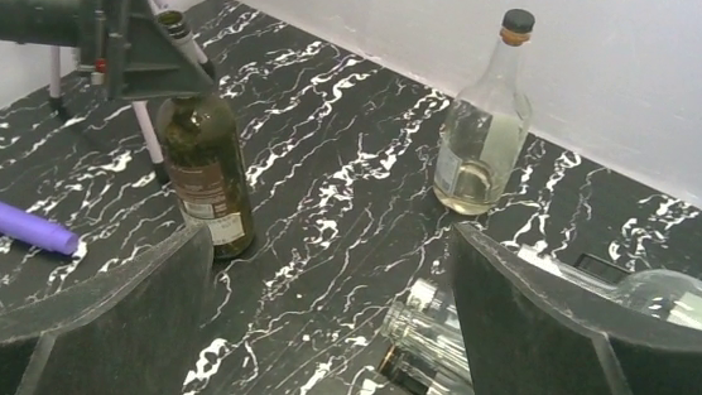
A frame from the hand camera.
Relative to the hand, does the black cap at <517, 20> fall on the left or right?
right
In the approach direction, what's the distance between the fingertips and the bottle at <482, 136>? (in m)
0.294m
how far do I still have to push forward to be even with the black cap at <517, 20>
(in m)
0.324m
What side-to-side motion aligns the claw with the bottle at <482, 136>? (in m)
0.162m right
